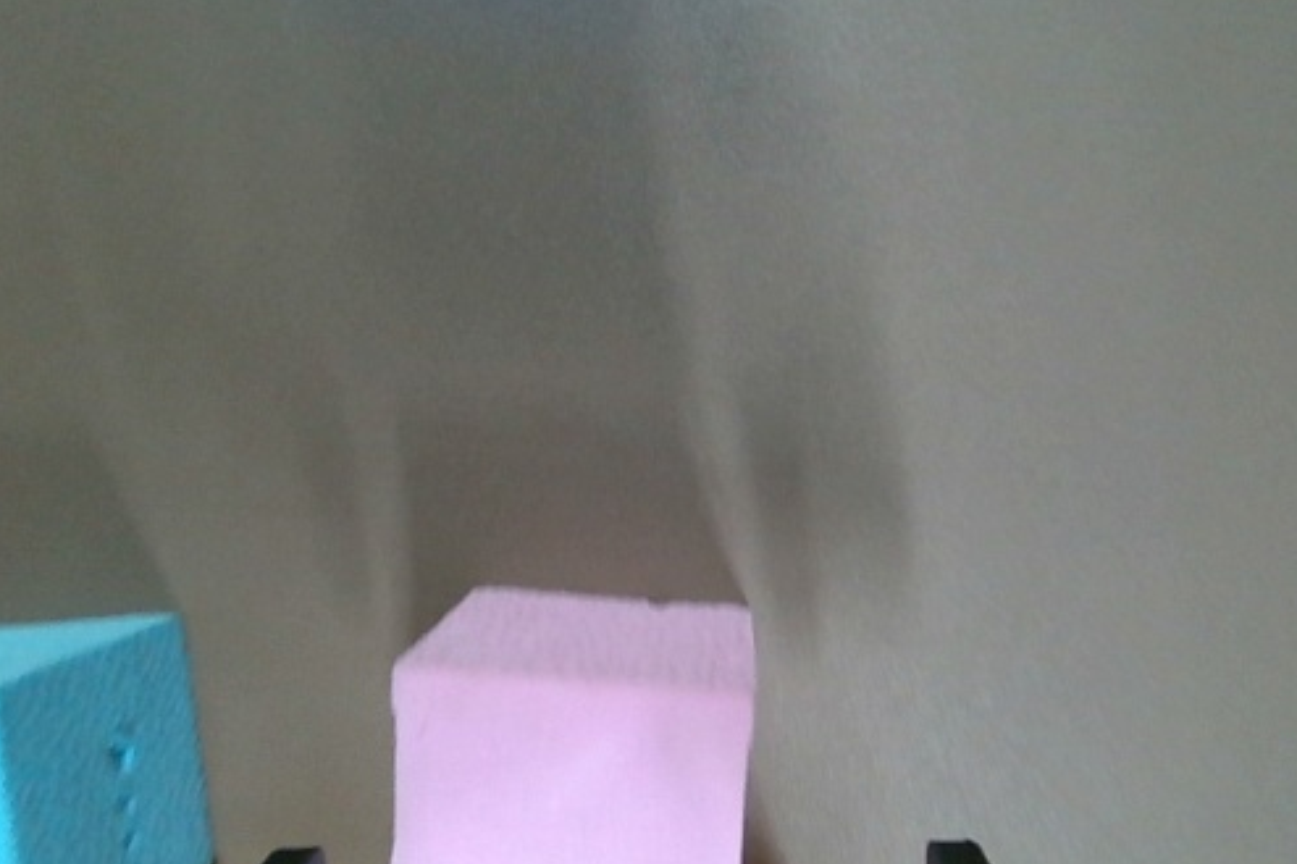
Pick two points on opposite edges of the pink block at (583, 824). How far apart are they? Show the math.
Physical size ~ 5.8 cm
Edges: (398, 815), (741, 832)
Apparent size = sqrt((741 - 398)**2 + (832 - 815)**2) = 343 px
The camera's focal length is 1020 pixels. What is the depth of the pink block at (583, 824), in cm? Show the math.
Distance from the camera = focal length * physical size / apparent size = 1020 * 5.8 / 343 = 17.2 cm
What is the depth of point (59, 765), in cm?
18.0
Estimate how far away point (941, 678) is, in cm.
22.1
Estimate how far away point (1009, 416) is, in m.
0.216
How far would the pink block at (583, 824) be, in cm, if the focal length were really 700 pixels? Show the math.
Distance from the camera = focal length * physical size / apparent size = 700 * 5.8 / 343 = 11.8 cm
